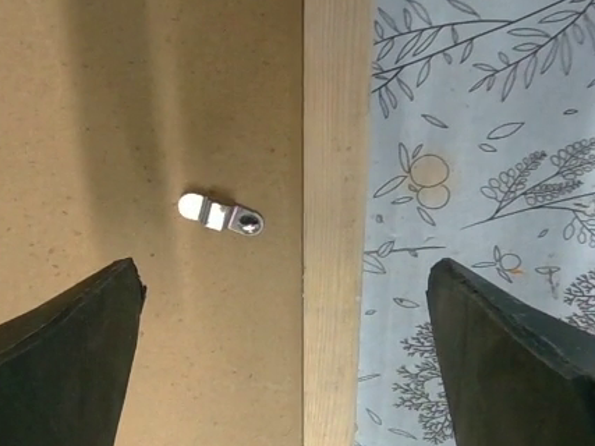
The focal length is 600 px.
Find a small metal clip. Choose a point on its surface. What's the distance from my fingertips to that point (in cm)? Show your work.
Where the fingertips would meet: pixel (282, 272), depth ≈ 14.9 cm
Small metal clip: pixel (216, 215), depth ≈ 16.9 cm
Forward = object depth - fingertip depth = 16.9 - 14.9 = 2.0 cm
Right of the fingertips ≈ -1.9 cm
Down from the fingertips ≈ -1.3 cm
Distance = √(forward² + right² + down²) = √(2.0² + (-1.9)² + (-1.3)²) = 3.0 cm
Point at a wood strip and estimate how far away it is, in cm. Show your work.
Position in the image: (330, 245)
Opposite edges: (304, 190), (365, 191)
Span in the image = √((365 - 304)² + (191 - 190)²) = 61 px
Actual span ≈ 1.6 cm
Depth = focal length × actual span / span in the image = 600 × 1.6 / 61 = 15.7 cm
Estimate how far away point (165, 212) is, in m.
0.171
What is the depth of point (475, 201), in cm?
16.5
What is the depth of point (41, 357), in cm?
9.0
